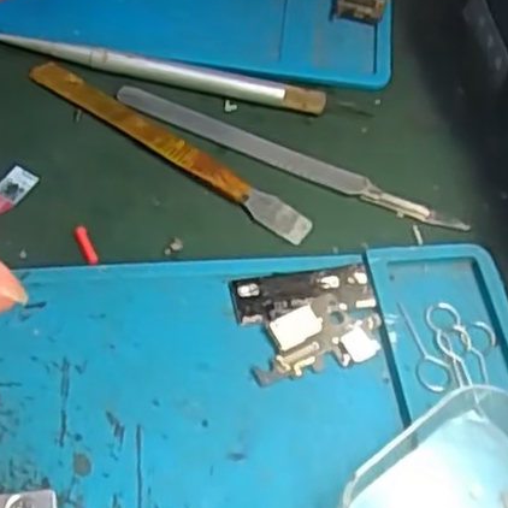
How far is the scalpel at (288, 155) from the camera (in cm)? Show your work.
Opposite edges: (116, 93), (466, 231)
Actual size: about 13.4 cm
Apparent size = sqrt((466 - 116)^2 + (231 - 93)^2) = 376 px
Focal length: about 800 px
Depth = focal length * actual size / apparent size = 800 * 13.4 / 376 = 28.5 cm
